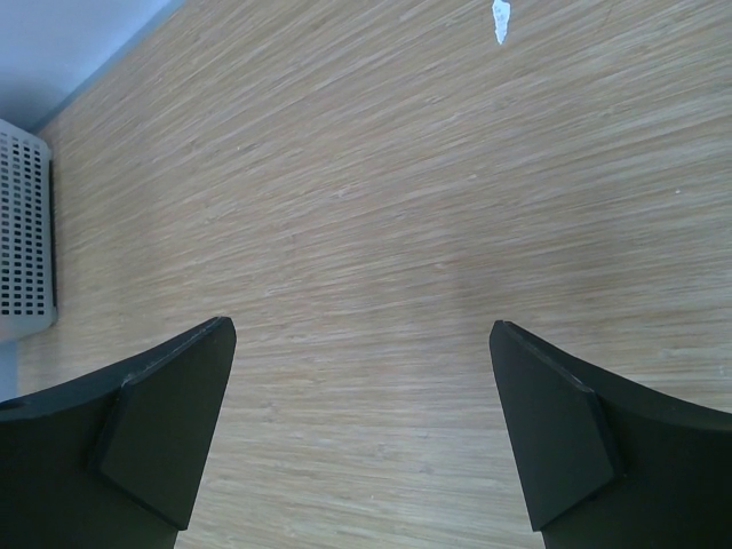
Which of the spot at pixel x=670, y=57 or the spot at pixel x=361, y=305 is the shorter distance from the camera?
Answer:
The spot at pixel x=670, y=57
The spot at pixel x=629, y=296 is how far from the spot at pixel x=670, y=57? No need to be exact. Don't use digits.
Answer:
Twelve centimetres
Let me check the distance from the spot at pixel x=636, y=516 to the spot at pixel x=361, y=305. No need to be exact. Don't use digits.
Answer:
Twenty-four centimetres
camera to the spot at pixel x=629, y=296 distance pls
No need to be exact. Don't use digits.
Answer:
Twenty-two centimetres
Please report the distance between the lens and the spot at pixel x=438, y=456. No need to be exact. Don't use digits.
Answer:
Twenty-seven centimetres
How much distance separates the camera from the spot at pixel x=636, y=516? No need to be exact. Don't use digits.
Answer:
Seven centimetres
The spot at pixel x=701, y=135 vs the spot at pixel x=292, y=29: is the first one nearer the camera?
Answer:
Yes
